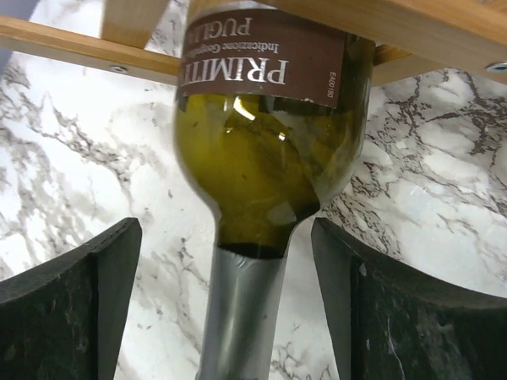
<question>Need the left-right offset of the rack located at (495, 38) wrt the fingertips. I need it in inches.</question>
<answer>Just about 2.9 in to the right.</answer>
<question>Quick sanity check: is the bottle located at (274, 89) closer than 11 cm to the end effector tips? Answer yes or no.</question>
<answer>Yes</answer>
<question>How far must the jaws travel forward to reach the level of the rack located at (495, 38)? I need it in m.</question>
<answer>About 0.011 m.</answer>
